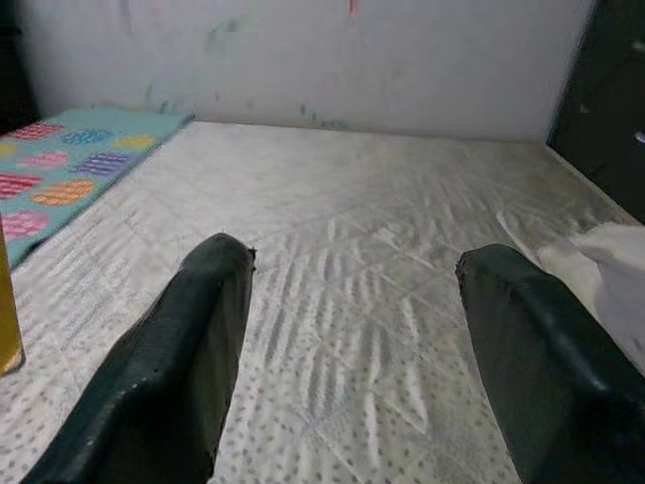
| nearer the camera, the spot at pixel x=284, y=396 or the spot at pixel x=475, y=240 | the spot at pixel x=284, y=396 |
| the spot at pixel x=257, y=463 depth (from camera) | 44.5 centimeters |
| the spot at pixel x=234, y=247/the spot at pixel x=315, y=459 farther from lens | the spot at pixel x=315, y=459 |
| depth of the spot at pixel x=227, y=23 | 130.4 centimeters |
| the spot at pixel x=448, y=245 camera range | 83.0 centimeters |
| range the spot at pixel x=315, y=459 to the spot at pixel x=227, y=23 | 129.3 centimeters |
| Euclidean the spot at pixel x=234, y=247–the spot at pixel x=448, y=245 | 79.1 centimeters |
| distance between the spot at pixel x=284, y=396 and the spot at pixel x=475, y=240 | 53.1 centimeters |
